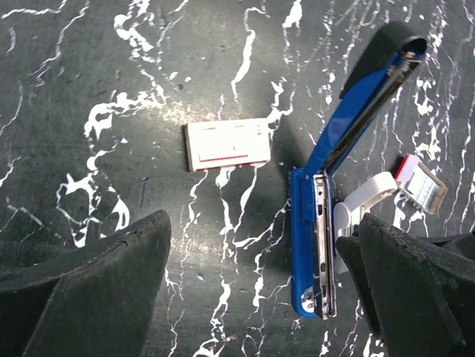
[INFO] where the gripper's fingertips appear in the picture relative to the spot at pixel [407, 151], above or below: Below.
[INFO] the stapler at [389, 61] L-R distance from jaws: Right: 0.08 metres.
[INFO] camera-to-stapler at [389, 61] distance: 0.19 metres.
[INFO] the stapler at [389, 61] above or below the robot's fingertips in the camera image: Above.
